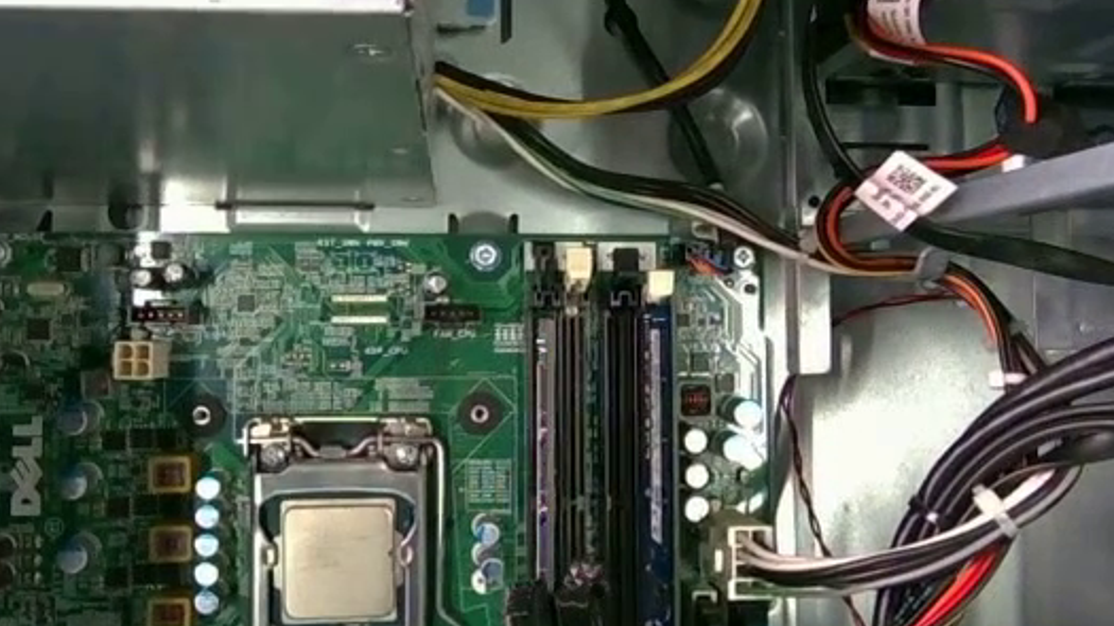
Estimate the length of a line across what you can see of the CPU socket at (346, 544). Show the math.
Actual size ≈ 4.6 cm
Edge pixels: (253, 544), (427, 544)
Size in pixels = 427 - 253 = 174 px
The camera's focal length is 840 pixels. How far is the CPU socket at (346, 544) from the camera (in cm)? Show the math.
Distance from the camera = focal length × actual size / size in pixels = 840 × 4.6 / 174 = 22.2 cm
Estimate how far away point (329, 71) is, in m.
0.11
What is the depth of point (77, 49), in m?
0.10
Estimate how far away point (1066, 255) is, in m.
0.17
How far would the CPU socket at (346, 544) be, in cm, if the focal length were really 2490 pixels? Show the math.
Distance from the camera = focal length × actual size / size in pixels = 2490 × 4.6 / 174 = 65.8 cm
